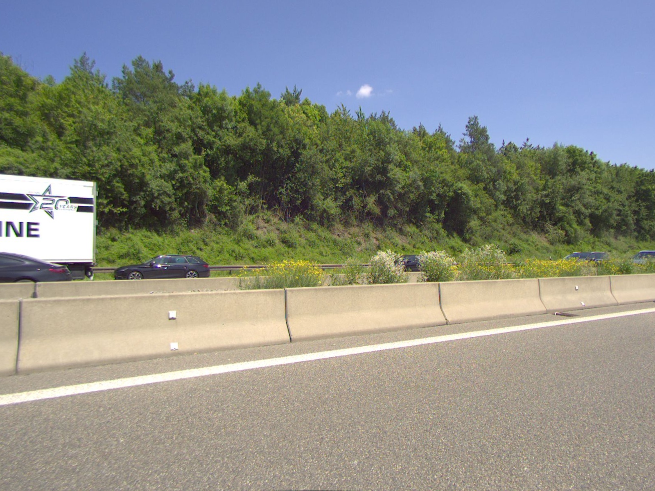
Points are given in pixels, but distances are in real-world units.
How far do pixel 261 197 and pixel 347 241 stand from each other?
1109cm

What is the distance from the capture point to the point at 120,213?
15323 mm

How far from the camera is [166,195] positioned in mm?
30298

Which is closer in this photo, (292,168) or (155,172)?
(155,172)

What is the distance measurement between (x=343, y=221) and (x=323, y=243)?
6.62 meters

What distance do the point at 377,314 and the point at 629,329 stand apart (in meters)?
4.80

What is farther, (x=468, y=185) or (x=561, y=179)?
(x=561, y=179)

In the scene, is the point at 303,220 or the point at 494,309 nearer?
the point at 494,309

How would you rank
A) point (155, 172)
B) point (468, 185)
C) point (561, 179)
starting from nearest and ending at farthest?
point (155, 172)
point (468, 185)
point (561, 179)

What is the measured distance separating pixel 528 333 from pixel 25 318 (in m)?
7.56

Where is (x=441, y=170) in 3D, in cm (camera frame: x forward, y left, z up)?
(4999, -1401, 892)

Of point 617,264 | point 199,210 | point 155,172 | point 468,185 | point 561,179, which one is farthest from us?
point 561,179

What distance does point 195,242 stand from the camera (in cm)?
3126

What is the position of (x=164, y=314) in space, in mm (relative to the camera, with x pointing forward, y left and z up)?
(5546, 2268, -919)

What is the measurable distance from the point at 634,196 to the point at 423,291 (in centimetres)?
9092

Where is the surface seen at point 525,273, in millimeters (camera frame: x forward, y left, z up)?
(11324, -5486, -743)

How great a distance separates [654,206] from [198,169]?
275 ft

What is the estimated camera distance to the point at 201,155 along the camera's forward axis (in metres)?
36.3

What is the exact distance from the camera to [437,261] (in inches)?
382

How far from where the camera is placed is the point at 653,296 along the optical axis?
13.0m

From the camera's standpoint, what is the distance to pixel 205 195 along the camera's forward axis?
33934 mm

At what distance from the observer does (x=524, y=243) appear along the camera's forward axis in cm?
5373

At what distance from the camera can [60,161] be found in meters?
29.4
